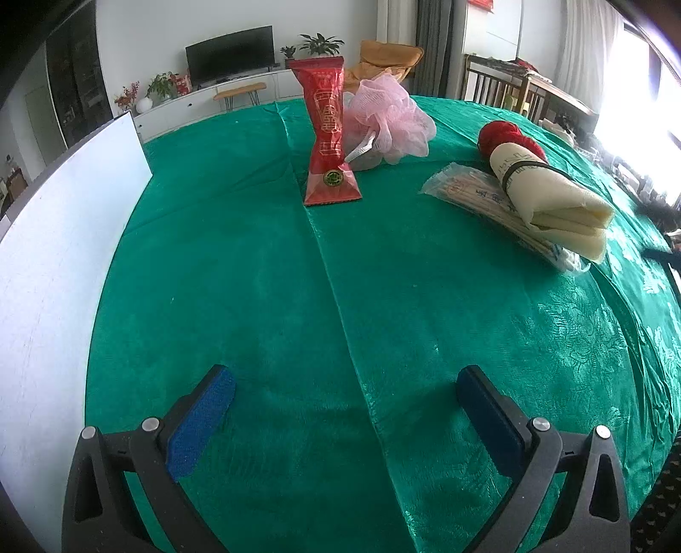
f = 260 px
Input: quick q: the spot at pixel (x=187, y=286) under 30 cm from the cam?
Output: yes
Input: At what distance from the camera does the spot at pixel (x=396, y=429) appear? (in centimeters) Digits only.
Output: 9.4
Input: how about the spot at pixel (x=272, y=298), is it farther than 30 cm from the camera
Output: no
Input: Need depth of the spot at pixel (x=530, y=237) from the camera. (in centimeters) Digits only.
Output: 14.5
